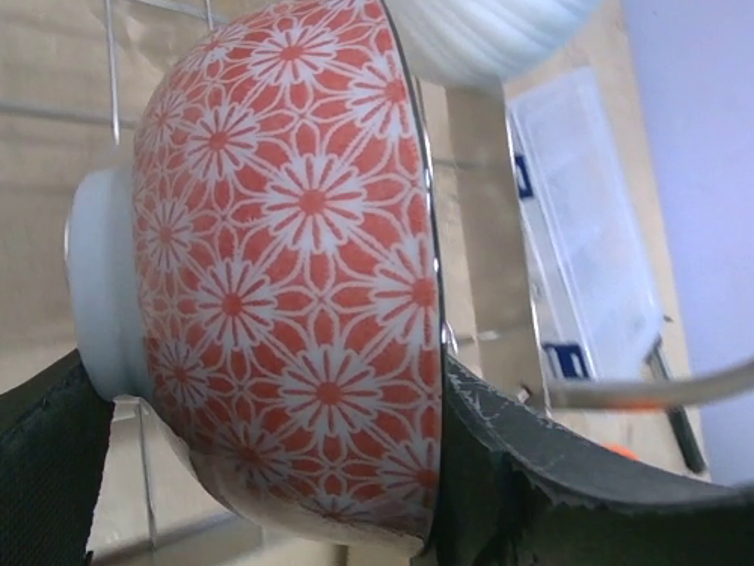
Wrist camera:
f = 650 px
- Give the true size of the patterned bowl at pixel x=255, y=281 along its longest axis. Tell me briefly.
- Taking its longest dimension, the patterned bowl at pixel x=255, y=281 measures about 3.2 in.
